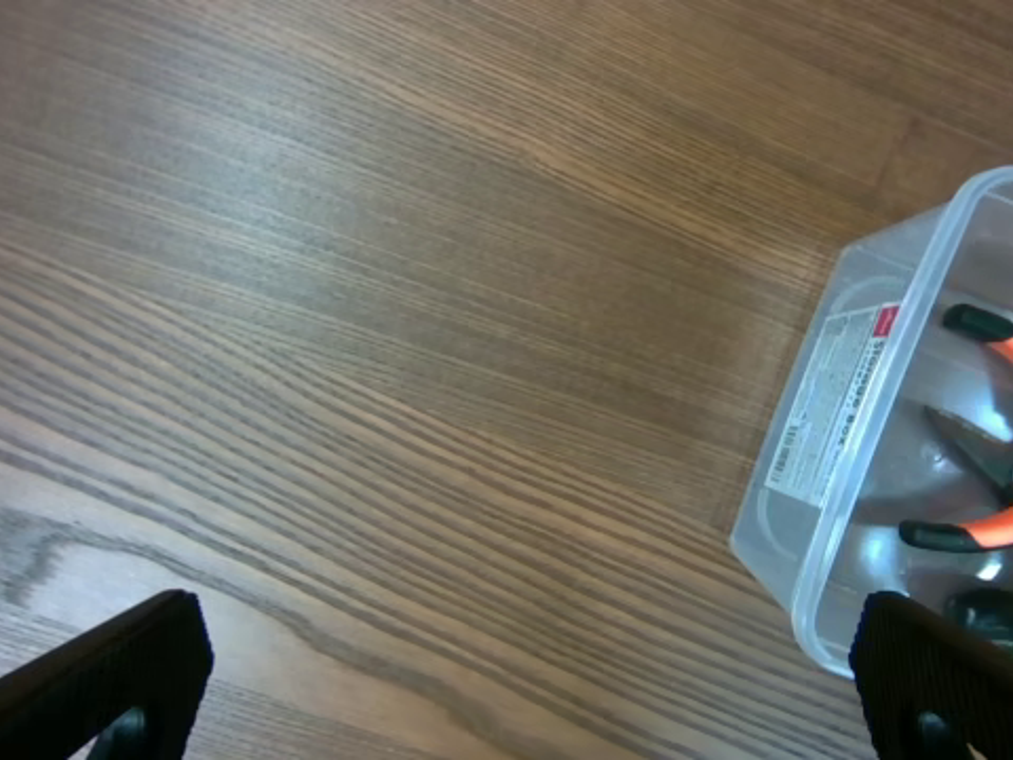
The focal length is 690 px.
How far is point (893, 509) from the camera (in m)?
0.334
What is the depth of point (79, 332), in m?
0.300
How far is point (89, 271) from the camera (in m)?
0.299
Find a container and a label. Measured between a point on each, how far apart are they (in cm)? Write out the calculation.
Container: at (805, 549), depth ≈ 24.2 cm
Label: at (853, 334), depth ≈ 26.2 cm
Difference across the image ≈ 8.2 cm
Depth difference = 26.2 - 24.2 = 2.0 cm
Distance = √(difference across the image² + depth difference²) = √(8.2² + 2.0²) = 8.4 cm
